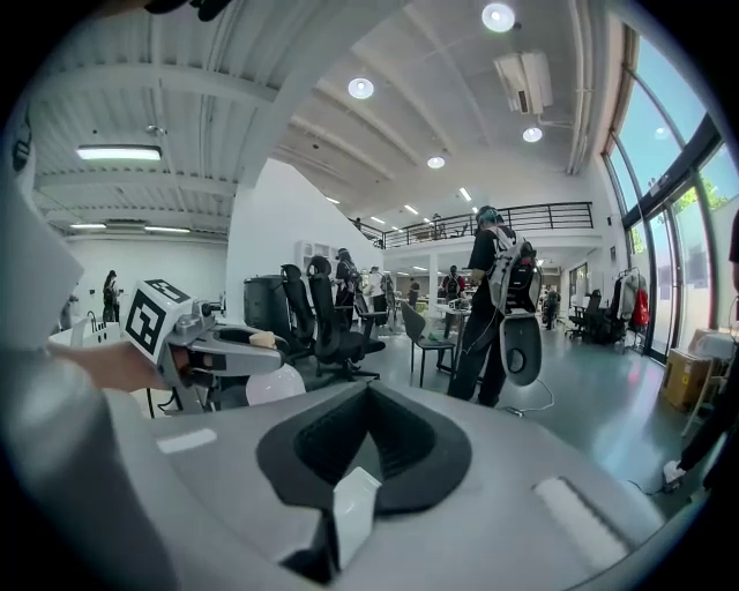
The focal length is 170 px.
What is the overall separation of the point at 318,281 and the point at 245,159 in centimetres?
184.2

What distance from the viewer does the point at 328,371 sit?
5.187 ft

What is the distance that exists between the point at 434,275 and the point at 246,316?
5.115 metres

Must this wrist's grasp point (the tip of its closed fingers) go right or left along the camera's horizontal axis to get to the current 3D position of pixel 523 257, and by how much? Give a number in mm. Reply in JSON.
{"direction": "right", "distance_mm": 884}

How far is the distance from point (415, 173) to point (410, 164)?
391 mm

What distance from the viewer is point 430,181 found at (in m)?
5.261

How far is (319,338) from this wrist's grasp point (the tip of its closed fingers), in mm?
1303

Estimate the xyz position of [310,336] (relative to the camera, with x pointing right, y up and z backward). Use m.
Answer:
(-0.615, -0.417, -1.725)

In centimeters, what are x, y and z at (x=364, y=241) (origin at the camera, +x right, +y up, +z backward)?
(-15.2, 153.7, -479.8)

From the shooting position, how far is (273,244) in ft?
8.939

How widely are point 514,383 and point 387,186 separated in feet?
22.628

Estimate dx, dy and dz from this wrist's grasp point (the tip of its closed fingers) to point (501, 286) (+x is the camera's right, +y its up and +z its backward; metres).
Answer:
(0.764, 0.107, -0.756)

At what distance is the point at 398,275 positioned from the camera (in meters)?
6.001

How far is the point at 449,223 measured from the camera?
5.421 meters

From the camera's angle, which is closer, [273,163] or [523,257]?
[523,257]

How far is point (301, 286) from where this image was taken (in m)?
1.674

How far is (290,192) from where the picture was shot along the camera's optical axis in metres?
3.004

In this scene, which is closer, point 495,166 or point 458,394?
point 458,394

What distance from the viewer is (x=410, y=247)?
5534 mm

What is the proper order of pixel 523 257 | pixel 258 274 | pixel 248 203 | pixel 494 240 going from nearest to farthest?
1. pixel 523 257
2. pixel 494 240
3. pixel 248 203
4. pixel 258 274

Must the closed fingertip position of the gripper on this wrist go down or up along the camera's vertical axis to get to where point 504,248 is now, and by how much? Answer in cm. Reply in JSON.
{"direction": "up", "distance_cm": 34.5}

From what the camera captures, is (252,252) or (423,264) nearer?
(252,252)

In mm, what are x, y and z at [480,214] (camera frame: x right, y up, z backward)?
(814, 602, -1084)

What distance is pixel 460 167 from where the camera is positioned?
15.255ft

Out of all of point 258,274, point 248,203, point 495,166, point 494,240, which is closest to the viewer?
point 494,240

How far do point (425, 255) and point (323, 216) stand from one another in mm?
3406

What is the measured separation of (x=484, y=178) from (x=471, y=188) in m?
0.542
